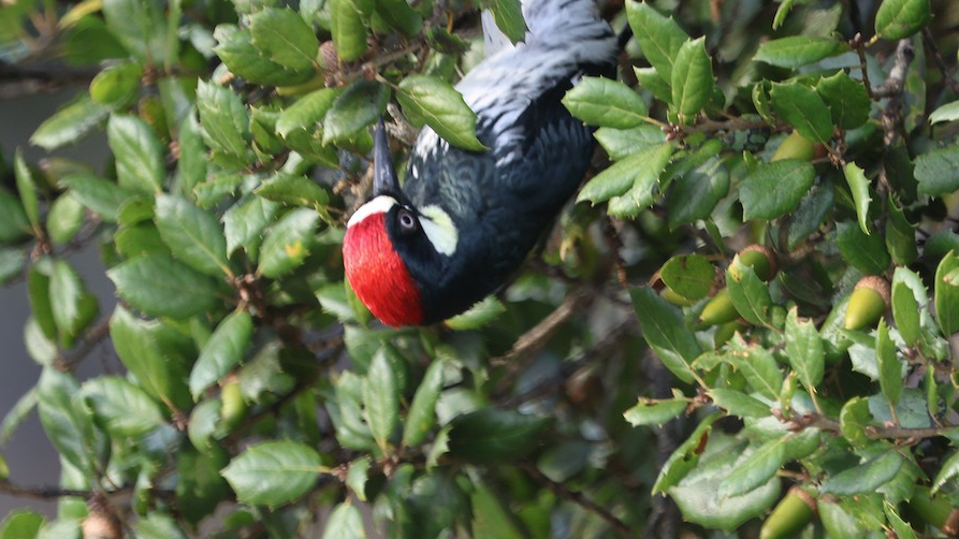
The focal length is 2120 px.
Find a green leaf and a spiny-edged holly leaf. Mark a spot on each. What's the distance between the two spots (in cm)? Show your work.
Green leaf: pixel (165, 287), depth ~ 82.8 cm
Spiny-edged holly leaf: pixel (274, 472), depth ~ 81.0 cm
Offset across the image ~ 8.2 cm
Depth offset = 82.8 - 81.0 = 1.8 cm
Straight-line distance = sqrt(offset across the image**2 + depth offset**2) = sqrt(8.2**2 + 1.8**2) = 8.4 cm
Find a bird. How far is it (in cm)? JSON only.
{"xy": [516, 132], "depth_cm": 80.4}
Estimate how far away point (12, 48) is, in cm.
103.1
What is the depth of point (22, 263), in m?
0.914
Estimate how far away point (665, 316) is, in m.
0.781
